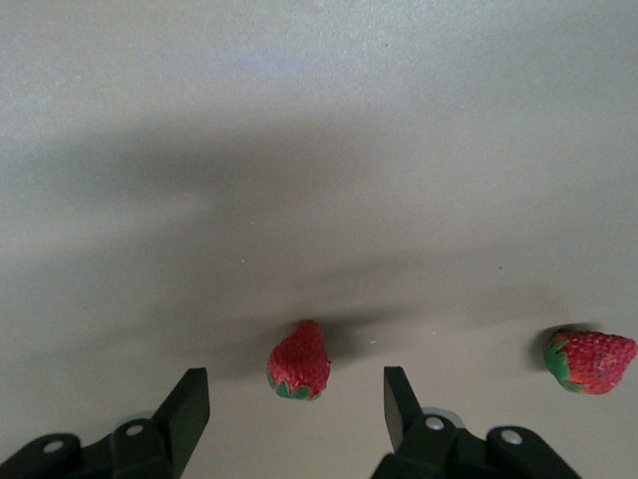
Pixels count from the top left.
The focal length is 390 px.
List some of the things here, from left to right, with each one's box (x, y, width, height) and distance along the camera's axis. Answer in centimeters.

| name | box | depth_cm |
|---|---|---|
| red strawberry | [268, 320, 63, 80] | 17.5 |
| red strawberry | [544, 330, 94, 64] | 18.4 |

